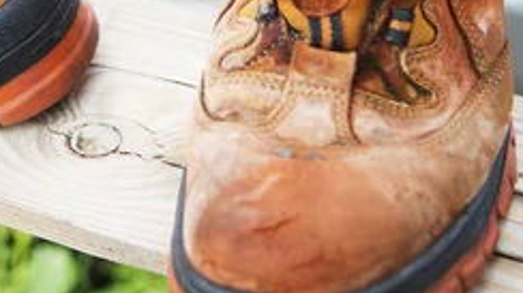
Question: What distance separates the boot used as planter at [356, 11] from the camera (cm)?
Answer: Its depth is about 72.6 cm.

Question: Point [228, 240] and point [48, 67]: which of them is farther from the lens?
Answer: Point [48, 67], I'd say.

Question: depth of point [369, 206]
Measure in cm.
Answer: Around 70.3 cm.

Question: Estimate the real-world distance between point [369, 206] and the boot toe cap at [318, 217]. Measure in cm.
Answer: ~1.9 cm

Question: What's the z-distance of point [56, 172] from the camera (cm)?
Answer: It's roughly 79.9 cm from the lens.

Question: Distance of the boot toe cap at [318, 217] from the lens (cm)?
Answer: Depth: 70.1 cm.

